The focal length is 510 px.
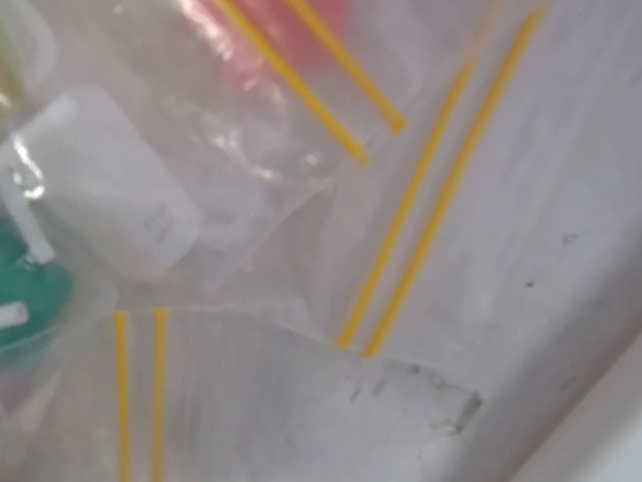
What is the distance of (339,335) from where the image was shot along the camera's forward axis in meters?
0.09

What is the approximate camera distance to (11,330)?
0.07 m

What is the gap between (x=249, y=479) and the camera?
0.10 m

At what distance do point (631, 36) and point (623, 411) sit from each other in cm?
6.0

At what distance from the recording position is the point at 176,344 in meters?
0.08

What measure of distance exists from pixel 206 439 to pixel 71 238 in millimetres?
44

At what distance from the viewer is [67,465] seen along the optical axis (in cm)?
8.4

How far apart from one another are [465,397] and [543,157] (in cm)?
4.1

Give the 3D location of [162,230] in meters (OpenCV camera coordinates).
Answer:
(-0.024, -0.002, 0.074)

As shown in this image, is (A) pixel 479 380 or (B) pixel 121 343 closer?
(B) pixel 121 343

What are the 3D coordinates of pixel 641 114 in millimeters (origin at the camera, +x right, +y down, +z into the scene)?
(46, -18, 97)

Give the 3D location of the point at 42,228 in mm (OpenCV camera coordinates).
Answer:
(-40, -2, 66)

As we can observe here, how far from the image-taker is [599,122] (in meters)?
0.10

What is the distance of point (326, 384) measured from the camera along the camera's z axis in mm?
97

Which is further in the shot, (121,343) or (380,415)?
(380,415)

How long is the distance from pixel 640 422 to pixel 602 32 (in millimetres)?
65

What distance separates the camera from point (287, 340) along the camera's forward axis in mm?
92

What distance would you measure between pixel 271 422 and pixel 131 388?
28 millimetres

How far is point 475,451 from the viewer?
110mm
